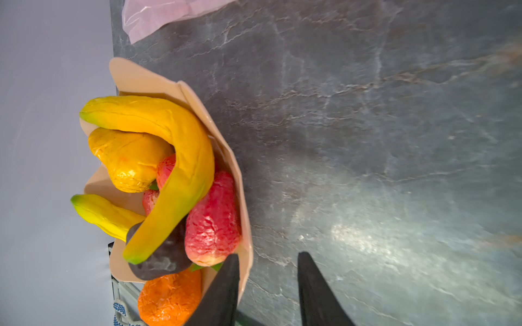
Query: depth of the plastic bag
Answer in a sentence.
Result: That's 192 mm.
Query: Would the red fruit located at (x=213, y=234) go between two walls 80 mm apart?
Result: yes
Query: Along the viewing direction, how far away is the red fruit located at (x=213, y=234)? Answer in a sentence.
Result: The red fruit located at (x=213, y=234) sits about 127 mm away.
